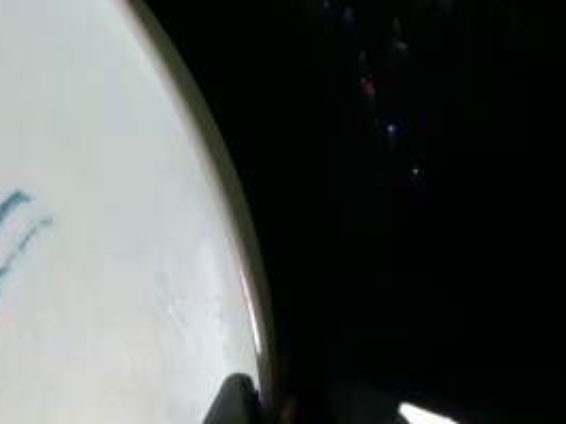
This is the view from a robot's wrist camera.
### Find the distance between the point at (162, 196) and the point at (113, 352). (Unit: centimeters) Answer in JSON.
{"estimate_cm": 3.0}

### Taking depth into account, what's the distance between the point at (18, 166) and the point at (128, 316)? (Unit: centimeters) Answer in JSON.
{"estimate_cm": 3.2}

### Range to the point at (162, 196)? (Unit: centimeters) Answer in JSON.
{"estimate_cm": 10.5}

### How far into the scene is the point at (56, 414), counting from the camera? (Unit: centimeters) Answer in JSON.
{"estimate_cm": 12.4}

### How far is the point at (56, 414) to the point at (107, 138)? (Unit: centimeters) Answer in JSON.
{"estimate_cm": 5.3}

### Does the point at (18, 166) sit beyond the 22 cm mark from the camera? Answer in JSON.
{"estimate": false}

